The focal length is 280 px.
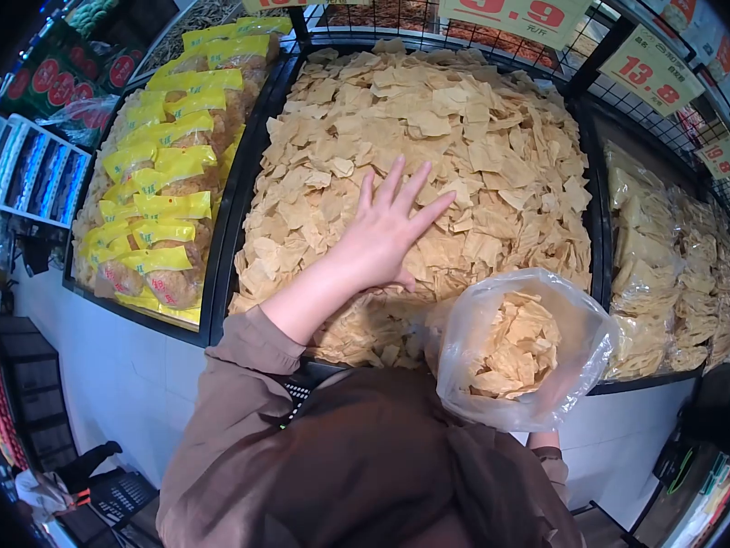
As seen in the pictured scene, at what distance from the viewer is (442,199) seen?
319mm

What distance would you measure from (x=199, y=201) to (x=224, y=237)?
0.090 metres

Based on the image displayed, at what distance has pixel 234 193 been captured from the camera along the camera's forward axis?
0.522 m

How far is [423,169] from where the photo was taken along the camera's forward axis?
1.037 feet

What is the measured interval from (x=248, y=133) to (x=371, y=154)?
326 millimetres

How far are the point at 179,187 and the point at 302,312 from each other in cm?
40.5

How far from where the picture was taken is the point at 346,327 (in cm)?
48.9

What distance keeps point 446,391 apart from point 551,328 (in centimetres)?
19.5

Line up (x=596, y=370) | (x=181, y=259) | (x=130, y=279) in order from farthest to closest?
(x=130, y=279) > (x=181, y=259) > (x=596, y=370)

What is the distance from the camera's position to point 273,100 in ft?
1.782

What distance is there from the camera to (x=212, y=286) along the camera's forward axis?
0.503 metres

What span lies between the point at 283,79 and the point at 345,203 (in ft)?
1.476

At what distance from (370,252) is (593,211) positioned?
56.7 centimetres

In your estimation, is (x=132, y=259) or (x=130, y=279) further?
(x=130, y=279)

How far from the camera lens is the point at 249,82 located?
51.4cm

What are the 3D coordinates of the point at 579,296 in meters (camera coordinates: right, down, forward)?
(0.227, 0.024, 0.233)

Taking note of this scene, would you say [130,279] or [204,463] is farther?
[130,279]

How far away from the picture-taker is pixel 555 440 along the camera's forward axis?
1.170ft

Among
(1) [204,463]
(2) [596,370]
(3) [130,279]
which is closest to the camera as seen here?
(1) [204,463]

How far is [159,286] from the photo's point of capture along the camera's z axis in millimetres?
469

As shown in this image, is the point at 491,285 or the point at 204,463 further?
the point at 491,285

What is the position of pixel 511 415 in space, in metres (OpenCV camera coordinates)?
(0.151, 0.147, 0.235)

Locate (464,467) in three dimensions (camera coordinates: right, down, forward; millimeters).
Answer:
(75, 150, 170)
